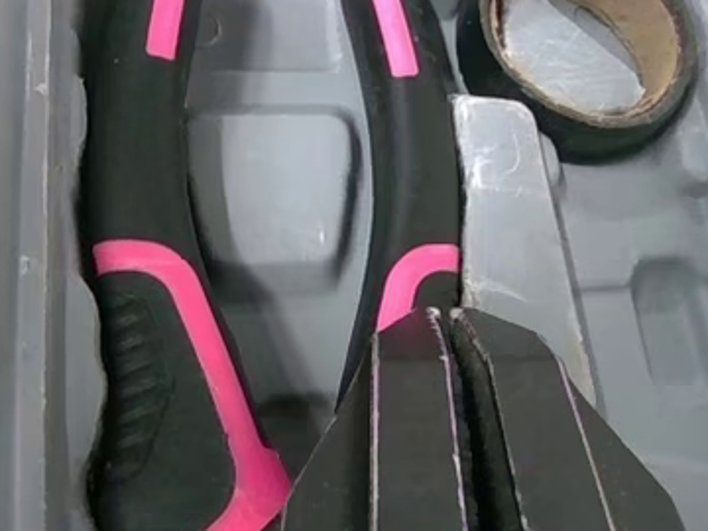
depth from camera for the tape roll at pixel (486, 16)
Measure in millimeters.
I'd estimate 124 millimeters.
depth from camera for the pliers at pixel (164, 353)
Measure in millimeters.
I'd estimate 91 millimeters.
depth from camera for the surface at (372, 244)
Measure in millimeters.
I'd estimate 111 millimeters.
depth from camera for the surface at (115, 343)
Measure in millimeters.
I'd estimate 92 millimeters.
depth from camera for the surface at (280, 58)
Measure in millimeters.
I'd estimate 127 millimeters.
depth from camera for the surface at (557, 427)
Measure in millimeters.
I'd estimate 66 millimeters.
